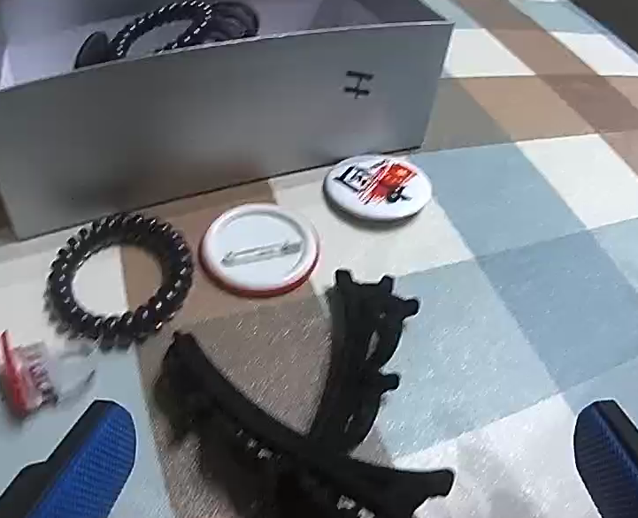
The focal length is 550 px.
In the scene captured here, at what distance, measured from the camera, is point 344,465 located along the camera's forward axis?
122mm

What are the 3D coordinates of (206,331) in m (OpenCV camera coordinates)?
(-0.036, 0.023, 0.171)

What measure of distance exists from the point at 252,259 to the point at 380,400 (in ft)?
0.221

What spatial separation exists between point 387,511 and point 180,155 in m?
0.141

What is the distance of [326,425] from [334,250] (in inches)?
2.90

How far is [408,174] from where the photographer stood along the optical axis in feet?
0.731

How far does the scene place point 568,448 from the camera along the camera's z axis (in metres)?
0.153

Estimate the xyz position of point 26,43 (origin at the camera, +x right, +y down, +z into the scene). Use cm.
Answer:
(-13.9, -10.1, 21.7)

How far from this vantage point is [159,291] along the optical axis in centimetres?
17.2

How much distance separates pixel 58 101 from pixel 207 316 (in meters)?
0.086

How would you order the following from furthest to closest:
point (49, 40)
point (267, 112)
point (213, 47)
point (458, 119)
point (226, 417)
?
point (458, 119) → point (49, 40) → point (267, 112) → point (213, 47) → point (226, 417)

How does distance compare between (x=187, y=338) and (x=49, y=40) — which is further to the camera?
(x=49, y=40)

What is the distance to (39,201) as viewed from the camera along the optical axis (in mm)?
179

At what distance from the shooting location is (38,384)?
0.461 feet

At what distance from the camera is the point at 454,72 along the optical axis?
0.302 metres

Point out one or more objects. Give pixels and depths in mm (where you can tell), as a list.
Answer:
- red-rimmed white badge (257, 251): 191 mm
- small red clip (34, 372): 140 mm
- printed badge (378, 186): 216 mm
- grey open box (211, 111): 185 mm
- black bead bracelet (122, 274)

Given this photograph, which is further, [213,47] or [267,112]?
[267,112]

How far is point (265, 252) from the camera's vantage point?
0.629 feet
